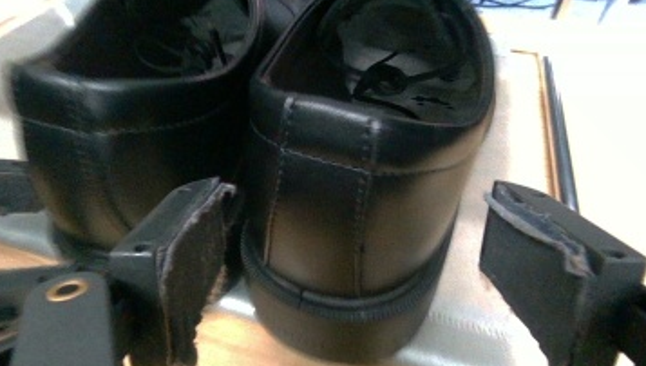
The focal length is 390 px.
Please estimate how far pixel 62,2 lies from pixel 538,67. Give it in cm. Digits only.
43.1
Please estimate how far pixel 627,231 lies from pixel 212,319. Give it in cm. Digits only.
20.2
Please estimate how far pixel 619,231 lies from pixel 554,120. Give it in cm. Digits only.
8.2
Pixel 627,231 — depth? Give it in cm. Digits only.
19.5
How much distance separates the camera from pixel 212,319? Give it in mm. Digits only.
167
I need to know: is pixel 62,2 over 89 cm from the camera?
No.
